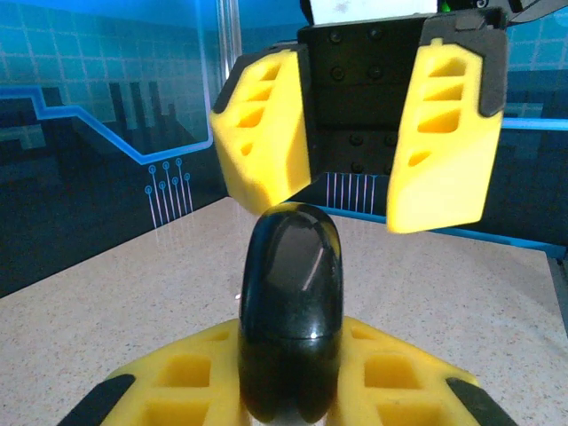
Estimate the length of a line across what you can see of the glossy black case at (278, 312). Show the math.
True size ≈ 1.8 cm
Opposite edges: (240, 311), (342, 314)
Size in pixels = √((342 − 240)² + (314 − 311)²) = 102 px
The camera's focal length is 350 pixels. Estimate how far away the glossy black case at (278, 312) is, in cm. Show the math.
Depth = focal length × true size ÷ size in pixels = 350 × 1.8 ÷ 102 = 6.2 cm
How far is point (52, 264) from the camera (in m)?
0.568
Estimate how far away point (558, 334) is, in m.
0.402
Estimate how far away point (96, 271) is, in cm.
57.6
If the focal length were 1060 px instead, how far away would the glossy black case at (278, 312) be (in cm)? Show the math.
Depth = focal length × true size ÷ size in pixels = 1060 × 1.8 ÷ 102 = 18.7 cm
